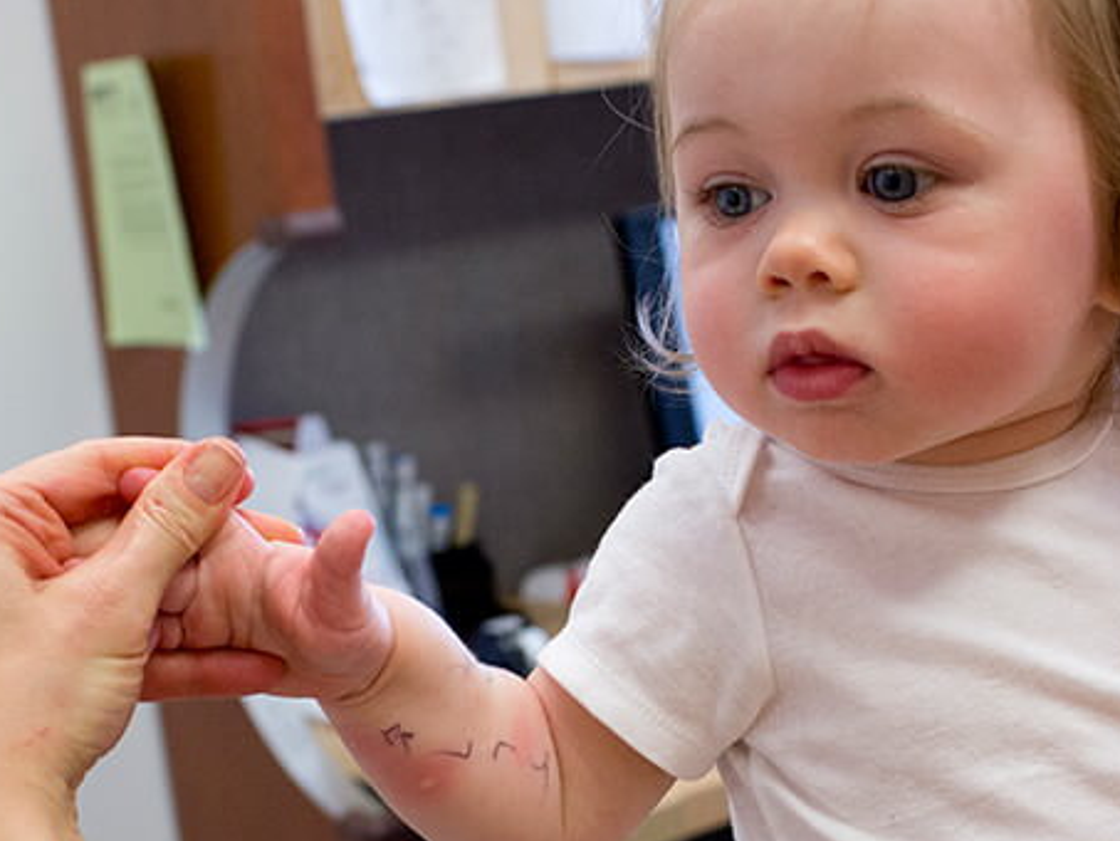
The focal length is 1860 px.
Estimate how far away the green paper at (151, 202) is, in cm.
228.3
